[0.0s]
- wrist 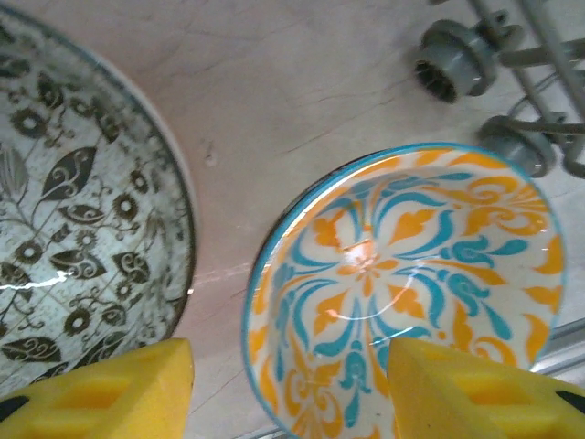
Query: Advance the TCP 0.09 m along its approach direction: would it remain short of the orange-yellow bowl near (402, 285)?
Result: No.
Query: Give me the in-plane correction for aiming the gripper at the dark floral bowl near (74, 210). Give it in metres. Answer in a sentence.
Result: I'd say 0.083 m left and 0.015 m up.
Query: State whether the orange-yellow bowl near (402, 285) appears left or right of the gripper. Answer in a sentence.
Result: I'm going with right.
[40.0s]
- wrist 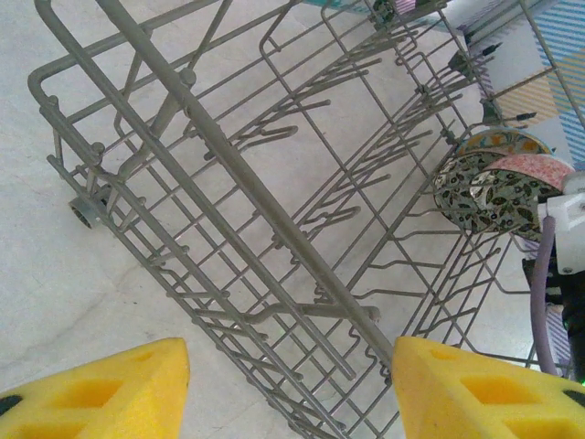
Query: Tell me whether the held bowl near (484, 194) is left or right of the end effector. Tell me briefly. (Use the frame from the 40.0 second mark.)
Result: Right, judging by the image.
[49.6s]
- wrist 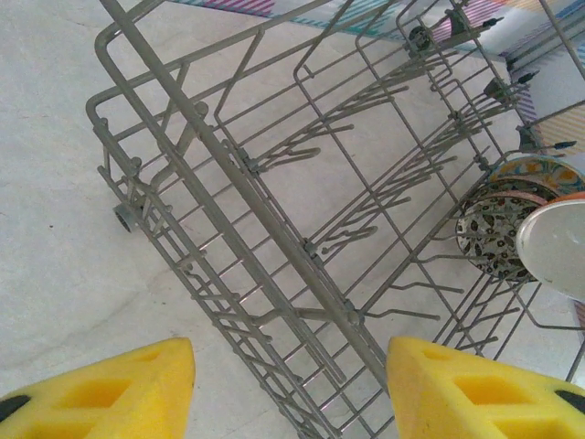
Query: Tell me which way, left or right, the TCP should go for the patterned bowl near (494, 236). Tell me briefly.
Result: Right, as far as I can tell.
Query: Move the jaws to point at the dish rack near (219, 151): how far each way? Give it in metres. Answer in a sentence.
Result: The move is 0.023 m left and 0.041 m up.
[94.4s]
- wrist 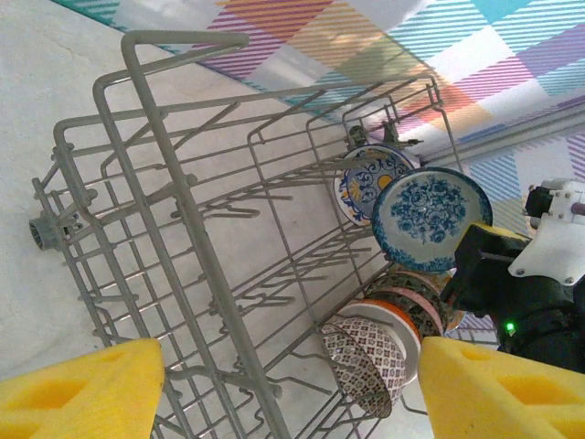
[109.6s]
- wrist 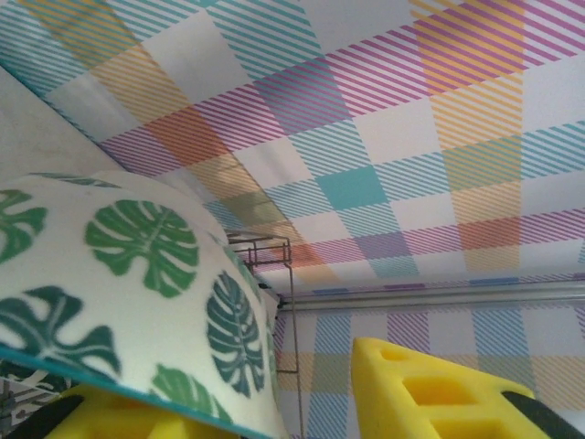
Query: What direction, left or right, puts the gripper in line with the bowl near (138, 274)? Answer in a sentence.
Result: Pretty sure it's left.
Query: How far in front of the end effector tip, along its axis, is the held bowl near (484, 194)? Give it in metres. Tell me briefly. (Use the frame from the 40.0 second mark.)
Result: 0.329 m from the fingertips.
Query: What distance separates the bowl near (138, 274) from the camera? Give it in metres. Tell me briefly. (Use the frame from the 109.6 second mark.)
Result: Roughly 0.063 m from the viewpoint.
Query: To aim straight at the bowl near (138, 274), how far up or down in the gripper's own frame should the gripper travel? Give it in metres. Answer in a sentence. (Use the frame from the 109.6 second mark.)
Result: Moving 0.036 m up aligns it.
